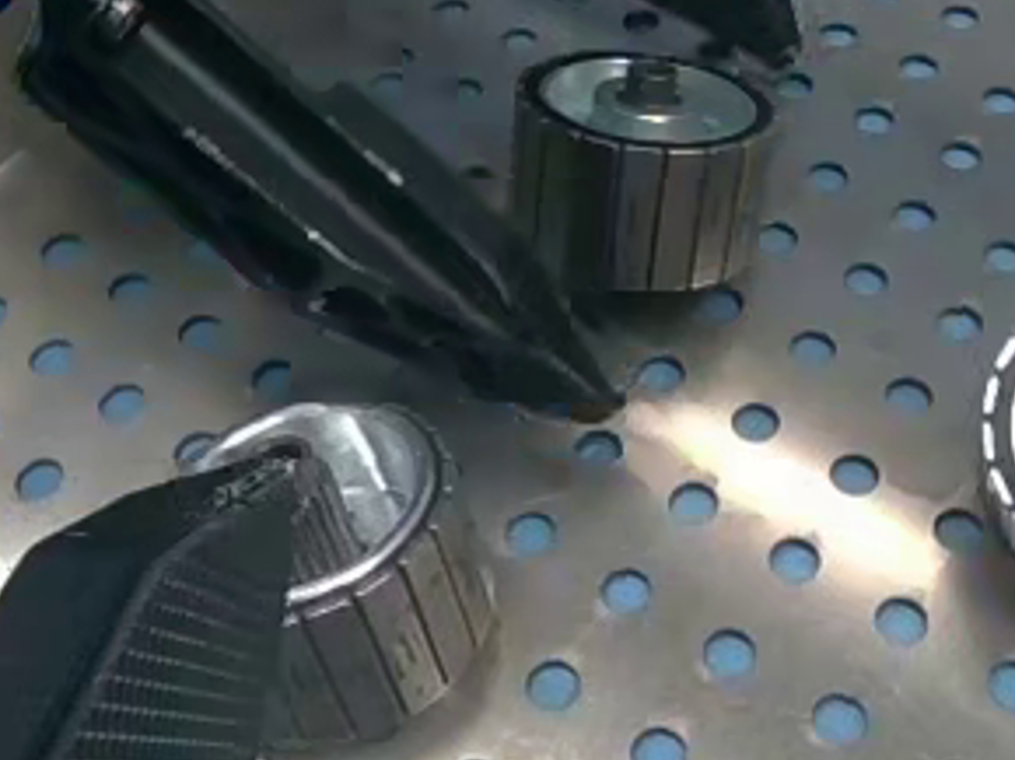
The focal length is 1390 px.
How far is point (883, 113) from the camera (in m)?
0.241
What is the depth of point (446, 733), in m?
0.176
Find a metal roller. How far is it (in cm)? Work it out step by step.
Pixel: (638, 169)
Endpoints: (516, 167), (761, 181)
Size in the image = √((761 - 516)² + (181 - 167)²) = 245 px
Real size ≈ 3.5 cm
Distance from the camera = focal length × real size / size in the image = 1390 × 3.5 / 245 = 19.9 cm
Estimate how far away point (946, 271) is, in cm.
21.9
